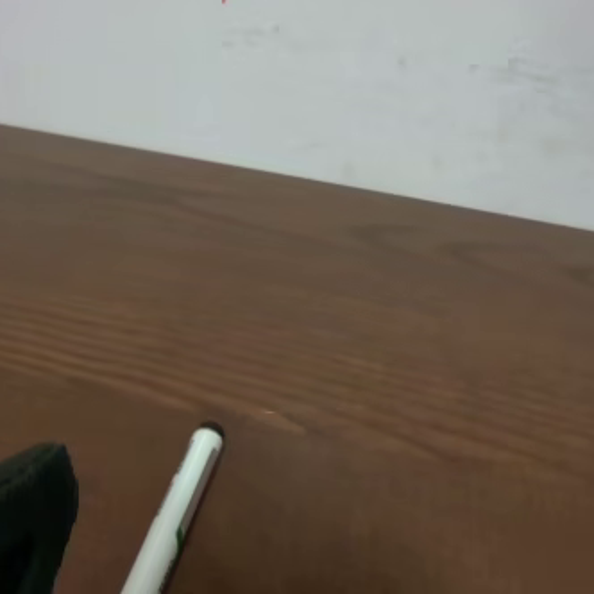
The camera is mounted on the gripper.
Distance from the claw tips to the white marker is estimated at 188 mm.
